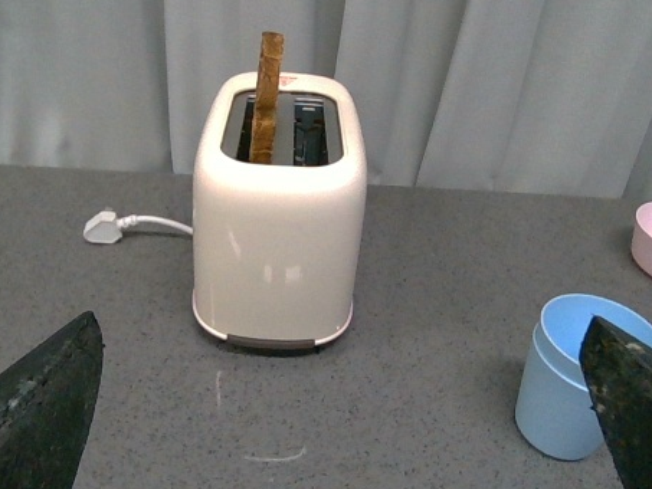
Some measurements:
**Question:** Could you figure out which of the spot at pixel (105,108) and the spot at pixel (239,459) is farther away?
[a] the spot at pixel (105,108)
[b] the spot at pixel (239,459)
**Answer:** [a]

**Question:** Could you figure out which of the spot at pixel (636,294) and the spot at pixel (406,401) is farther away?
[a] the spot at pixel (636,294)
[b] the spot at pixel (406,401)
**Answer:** [a]

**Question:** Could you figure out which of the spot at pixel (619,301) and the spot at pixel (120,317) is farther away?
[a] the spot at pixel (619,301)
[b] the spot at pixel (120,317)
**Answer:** [a]

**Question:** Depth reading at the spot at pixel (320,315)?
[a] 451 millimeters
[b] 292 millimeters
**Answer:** [a]

